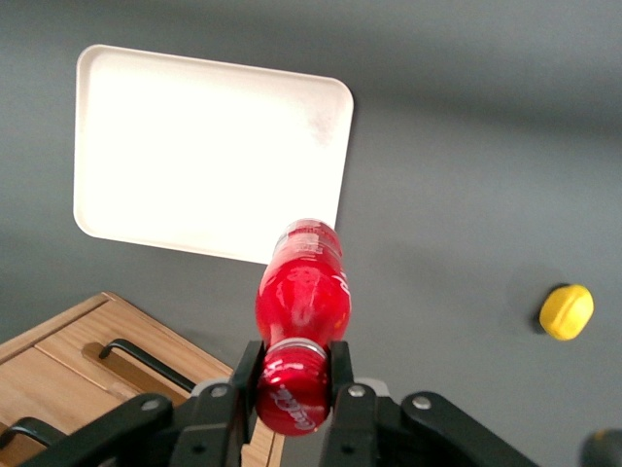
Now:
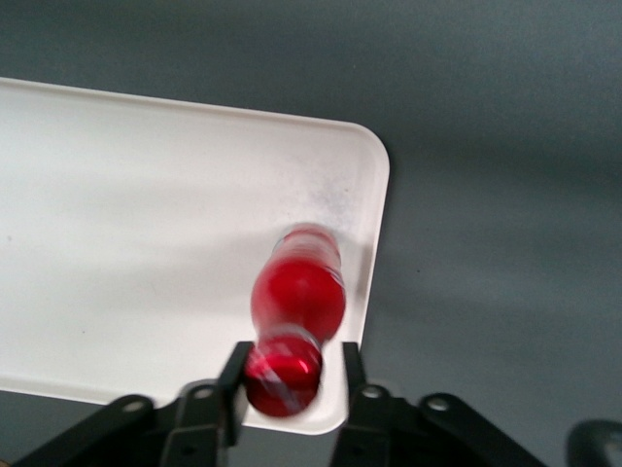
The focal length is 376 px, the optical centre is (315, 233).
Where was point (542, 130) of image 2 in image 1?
[442, 85]
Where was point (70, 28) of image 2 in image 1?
[173, 22]
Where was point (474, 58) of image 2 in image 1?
[402, 43]
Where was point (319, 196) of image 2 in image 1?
[313, 122]
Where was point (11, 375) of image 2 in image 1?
[123, 233]
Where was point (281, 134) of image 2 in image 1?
[292, 85]
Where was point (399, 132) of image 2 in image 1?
[360, 85]
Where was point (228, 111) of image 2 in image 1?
[262, 71]
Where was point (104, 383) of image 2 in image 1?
[179, 240]
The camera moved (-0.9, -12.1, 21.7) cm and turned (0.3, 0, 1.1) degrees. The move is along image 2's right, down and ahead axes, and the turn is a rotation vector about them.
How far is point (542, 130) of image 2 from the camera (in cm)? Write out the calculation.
Same point in image 1: (442, 85)
Lens distortion: small
Without the rotation = (442, 85) rotated by (-0.3, 0, -1.1) degrees = (439, 85)
Parallax in x = 439 − 542 = -103 px
Pixels from centre = 439 − 315 = 124 px
Depth = (focal length × move right − pixels from centre × move ahead) / parallax = (376 × (-0.9) − 124 × 21.7) / (-103) = (-338.4 − 2690.8) / (-103) = -3029.2 / (-103) = 29.4 cm
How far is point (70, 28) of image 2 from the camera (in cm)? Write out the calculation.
Same point in image 1: (173, 22)
Lens distortion: small
Without the rotation = (173, 22) rotated by (-0.3, 0, -1.1) degrees = (169, 27)
Parallax in x = 169 − 70 = 99 px
Pixels from centre = 169 − 315 = -146 px
Depth = (focal length × move right − pixels from centre × move ahead) / parallax = (376 × (-0.9) − (-146) × 21.7) / 99 = (-338.4 − (-3168.2)) / 99 = 2829.8 / 99 = 28.6 cm
